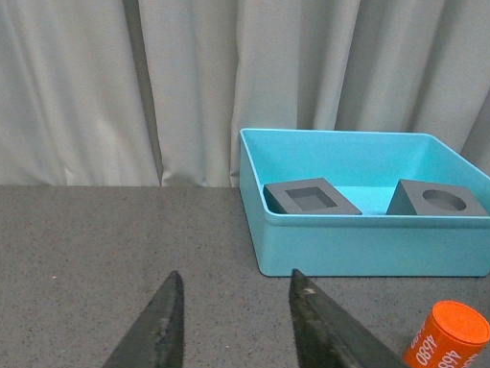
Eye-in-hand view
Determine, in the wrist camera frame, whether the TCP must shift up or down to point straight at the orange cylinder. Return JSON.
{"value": "down"}

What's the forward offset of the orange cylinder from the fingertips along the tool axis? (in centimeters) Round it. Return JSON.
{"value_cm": 15}

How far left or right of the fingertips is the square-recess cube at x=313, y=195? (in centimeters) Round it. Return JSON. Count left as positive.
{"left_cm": -15}

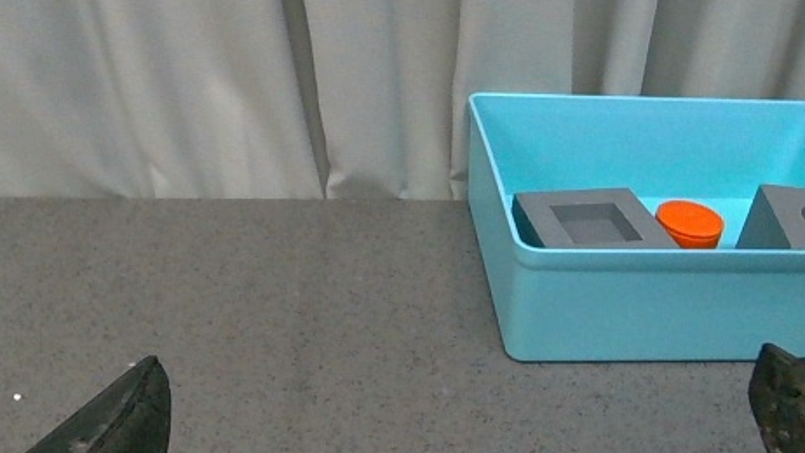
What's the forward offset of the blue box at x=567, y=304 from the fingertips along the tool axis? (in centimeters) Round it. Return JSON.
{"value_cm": 29}

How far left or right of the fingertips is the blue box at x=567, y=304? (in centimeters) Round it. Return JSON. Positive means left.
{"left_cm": -11}

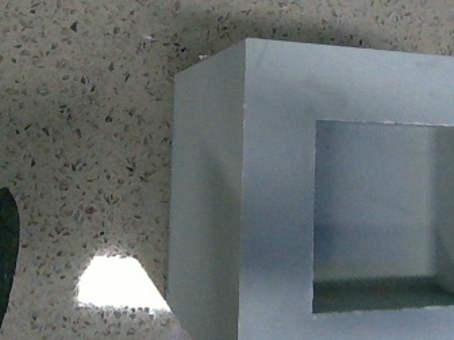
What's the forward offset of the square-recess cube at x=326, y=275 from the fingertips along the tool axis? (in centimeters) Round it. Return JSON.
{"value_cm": 3}

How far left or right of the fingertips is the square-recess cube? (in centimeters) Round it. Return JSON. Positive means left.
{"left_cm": -3}

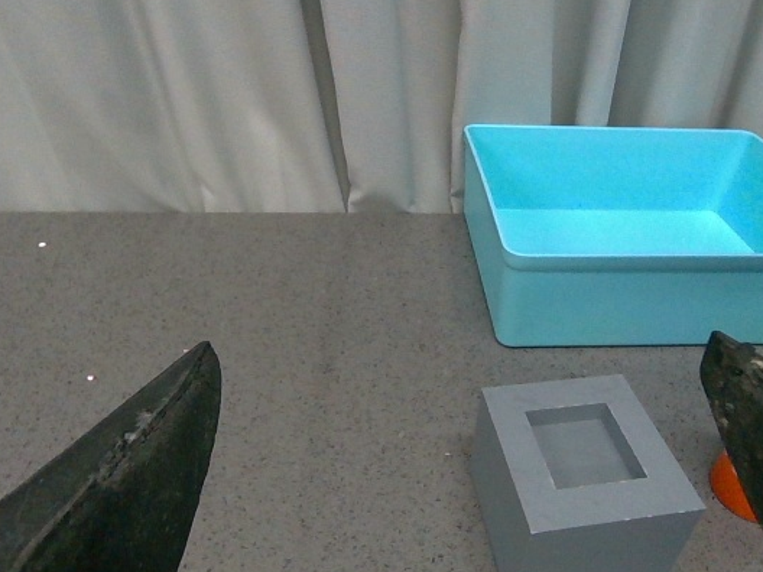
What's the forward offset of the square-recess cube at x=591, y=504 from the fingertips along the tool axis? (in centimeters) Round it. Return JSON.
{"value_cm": 10}

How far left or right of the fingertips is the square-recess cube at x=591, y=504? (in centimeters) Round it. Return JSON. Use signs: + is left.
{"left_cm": -8}

